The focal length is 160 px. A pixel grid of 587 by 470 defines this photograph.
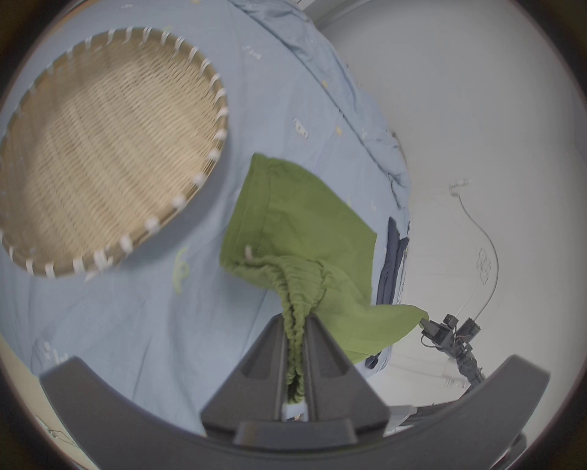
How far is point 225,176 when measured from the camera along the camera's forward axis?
8.05 inches

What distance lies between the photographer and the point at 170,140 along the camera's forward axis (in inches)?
5.60

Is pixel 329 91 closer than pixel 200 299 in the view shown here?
No

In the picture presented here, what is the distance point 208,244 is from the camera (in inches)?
7.43

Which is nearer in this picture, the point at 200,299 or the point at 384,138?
the point at 200,299

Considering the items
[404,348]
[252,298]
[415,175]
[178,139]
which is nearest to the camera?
[178,139]

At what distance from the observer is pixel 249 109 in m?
0.23

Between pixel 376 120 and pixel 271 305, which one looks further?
pixel 376 120

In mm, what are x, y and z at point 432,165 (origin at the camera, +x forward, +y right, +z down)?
(1169, 1386, -701)

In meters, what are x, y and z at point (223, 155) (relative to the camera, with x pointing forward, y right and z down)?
(0.202, -0.101, -0.116)

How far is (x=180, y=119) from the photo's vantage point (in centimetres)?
14.2

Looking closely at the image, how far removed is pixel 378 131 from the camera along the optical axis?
56.4 cm

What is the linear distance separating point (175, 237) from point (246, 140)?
181 millimetres

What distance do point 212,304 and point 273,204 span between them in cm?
16.5

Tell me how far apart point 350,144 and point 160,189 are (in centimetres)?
55.1

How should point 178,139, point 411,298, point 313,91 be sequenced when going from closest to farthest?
1. point 178,139
2. point 313,91
3. point 411,298

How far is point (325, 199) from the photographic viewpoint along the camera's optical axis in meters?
0.33

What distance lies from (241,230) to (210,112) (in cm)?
15.1

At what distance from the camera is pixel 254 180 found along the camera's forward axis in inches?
8.65

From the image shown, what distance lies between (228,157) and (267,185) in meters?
0.07

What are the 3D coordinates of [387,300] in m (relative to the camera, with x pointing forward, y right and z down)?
(0.644, 0.440, 0.305)

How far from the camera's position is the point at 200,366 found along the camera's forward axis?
0.530 feet

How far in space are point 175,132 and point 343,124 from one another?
1.675ft
